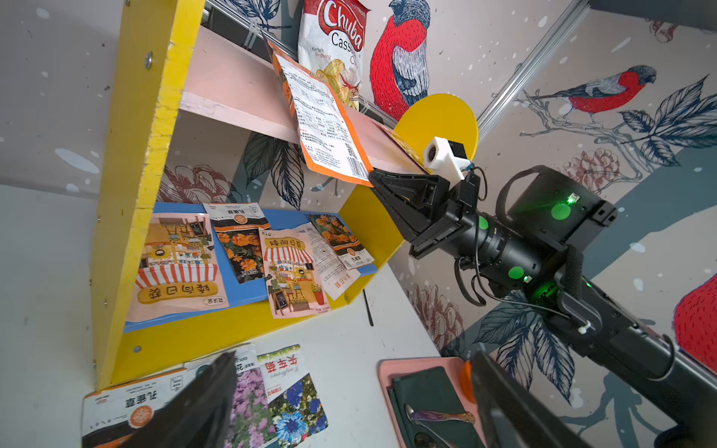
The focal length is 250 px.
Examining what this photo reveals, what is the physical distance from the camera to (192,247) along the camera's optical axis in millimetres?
386

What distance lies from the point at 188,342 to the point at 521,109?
1.02 meters

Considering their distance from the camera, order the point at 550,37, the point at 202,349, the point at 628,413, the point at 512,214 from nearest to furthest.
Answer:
the point at 512,214 < the point at 202,349 < the point at 628,413 < the point at 550,37

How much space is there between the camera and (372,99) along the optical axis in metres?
0.69

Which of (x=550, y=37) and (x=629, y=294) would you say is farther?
(x=550, y=37)

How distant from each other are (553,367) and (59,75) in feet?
3.87

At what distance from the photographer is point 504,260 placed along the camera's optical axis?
257 millimetres

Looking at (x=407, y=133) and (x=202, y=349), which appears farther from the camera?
(x=407, y=133)

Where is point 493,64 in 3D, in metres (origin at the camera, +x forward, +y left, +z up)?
(0.749, -0.416, 0.430)

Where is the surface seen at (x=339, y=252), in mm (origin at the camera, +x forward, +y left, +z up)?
(589, 34, -74)

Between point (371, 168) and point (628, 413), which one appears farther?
point (628, 413)

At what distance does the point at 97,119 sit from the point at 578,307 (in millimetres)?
772

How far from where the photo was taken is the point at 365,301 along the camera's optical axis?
759 millimetres

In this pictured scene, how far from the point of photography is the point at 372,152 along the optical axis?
33.5 cm

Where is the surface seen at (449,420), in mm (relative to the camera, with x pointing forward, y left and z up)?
(612, -231, -459)

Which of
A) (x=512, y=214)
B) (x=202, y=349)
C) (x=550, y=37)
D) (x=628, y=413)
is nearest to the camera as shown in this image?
(x=512, y=214)

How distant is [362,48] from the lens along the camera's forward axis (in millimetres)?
535

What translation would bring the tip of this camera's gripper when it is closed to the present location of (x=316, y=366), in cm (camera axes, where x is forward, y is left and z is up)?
(43.3, 7.8, -23.9)

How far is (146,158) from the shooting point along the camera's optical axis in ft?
0.57

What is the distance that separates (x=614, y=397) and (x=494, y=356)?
24.6 cm

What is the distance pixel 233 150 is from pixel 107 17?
280mm

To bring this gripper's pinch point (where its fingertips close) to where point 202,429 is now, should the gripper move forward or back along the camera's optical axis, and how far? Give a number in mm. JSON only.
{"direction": "back", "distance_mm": 17}

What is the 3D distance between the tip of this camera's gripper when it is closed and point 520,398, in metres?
0.05

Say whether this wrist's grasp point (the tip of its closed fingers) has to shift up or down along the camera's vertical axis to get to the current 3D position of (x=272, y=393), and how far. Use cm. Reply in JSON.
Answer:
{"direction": "down", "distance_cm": 23.6}

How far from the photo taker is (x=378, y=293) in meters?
0.82

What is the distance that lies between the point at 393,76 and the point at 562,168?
0.52m

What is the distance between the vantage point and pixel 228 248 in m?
0.42
